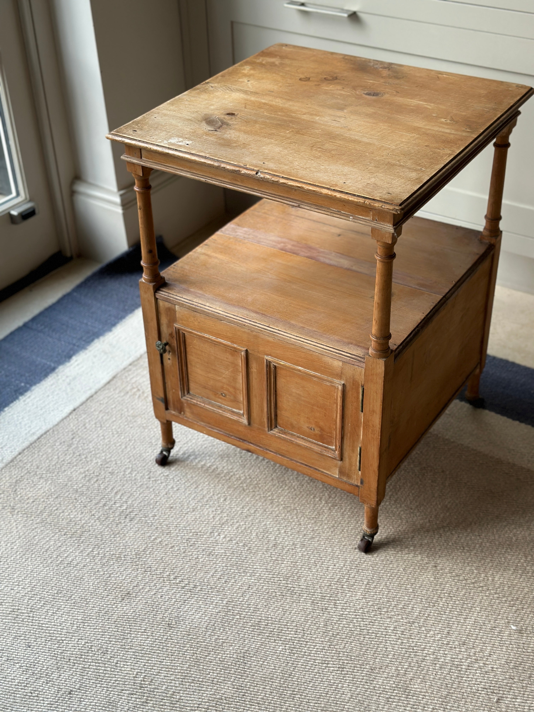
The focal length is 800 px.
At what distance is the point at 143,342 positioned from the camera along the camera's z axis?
7.81 feet

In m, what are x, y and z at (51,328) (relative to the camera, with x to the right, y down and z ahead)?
(-0.66, -0.08, 2.44)

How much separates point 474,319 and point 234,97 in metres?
0.74

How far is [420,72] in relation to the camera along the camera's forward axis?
1.74m

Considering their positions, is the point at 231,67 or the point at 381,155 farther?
the point at 231,67

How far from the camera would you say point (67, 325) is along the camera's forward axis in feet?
8.05

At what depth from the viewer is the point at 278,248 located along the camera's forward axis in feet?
5.83

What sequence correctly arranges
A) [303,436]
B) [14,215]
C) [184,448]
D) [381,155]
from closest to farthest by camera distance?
1. [381,155]
2. [303,436]
3. [184,448]
4. [14,215]

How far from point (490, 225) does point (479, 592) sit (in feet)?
2.60

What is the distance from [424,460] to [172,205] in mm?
1343

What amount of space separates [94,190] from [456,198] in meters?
1.16

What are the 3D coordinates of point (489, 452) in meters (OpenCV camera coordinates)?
(0.55, 0.24, 1.98)

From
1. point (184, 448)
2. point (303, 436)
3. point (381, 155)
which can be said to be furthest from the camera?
point (184, 448)

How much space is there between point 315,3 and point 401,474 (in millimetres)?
1399

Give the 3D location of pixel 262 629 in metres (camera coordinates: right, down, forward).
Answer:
(-0.01, 0.55, 1.60)

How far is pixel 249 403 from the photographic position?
1717 millimetres

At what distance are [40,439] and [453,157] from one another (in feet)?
4.08

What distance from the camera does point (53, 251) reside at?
8.95 ft

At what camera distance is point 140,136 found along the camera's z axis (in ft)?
4.93

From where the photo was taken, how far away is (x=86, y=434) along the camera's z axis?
206cm

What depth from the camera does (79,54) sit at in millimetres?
2381

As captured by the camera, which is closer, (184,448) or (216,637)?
(216,637)

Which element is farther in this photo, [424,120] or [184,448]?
[184,448]
